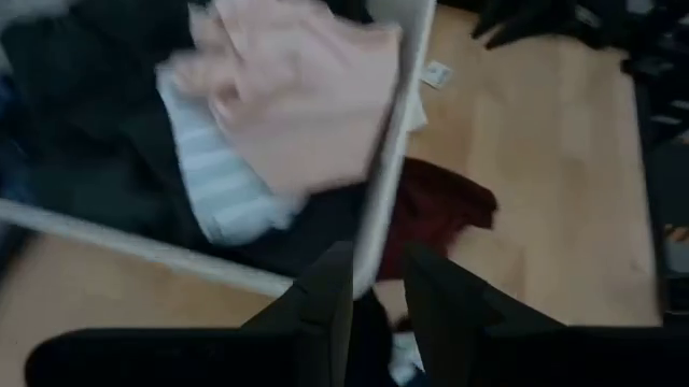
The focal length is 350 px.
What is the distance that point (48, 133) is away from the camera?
26.6 cm

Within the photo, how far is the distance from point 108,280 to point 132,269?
0.026m

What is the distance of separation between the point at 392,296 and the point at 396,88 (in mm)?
231

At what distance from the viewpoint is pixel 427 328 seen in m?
0.084

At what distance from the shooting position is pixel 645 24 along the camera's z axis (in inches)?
22.93

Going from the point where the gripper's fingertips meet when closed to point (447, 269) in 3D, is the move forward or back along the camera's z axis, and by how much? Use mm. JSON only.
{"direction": "back", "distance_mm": 26}

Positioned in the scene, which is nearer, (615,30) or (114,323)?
(114,323)

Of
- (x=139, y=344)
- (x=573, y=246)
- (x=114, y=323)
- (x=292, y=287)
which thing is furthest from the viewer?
(x=573, y=246)

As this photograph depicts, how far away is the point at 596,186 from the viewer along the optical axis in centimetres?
47.7

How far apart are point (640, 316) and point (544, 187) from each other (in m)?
0.183

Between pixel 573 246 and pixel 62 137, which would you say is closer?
pixel 62 137

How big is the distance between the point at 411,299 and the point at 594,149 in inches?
21.35

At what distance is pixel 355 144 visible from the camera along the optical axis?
0.259 m

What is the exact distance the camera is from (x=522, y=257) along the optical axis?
0.424m

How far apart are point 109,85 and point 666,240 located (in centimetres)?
64.9

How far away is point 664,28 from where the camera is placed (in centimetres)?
56.9

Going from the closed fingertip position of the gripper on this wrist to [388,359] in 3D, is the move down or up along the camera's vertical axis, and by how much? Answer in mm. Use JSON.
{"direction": "down", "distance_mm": 138}

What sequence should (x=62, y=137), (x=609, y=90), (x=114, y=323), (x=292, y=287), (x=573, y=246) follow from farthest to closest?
1. (x=609, y=90)
2. (x=573, y=246)
3. (x=114, y=323)
4. (x=62, y=137)
5. (x=292, y=287)

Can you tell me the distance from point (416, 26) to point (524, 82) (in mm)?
337

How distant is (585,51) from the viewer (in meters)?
0.592

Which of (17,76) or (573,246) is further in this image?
(573,246)

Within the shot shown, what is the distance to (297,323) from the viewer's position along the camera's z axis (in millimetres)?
60

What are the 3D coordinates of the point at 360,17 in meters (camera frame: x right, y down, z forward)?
(0.012, -0.163, 0.314)

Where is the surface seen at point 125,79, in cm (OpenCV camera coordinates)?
(-18.0, -9.6, 28.0)

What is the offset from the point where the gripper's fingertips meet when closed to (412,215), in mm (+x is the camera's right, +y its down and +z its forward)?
(61, 1, 271)

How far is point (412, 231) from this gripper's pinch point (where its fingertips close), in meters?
0.256

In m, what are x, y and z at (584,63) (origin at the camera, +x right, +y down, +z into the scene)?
(0.397, -0.224, 0.578)
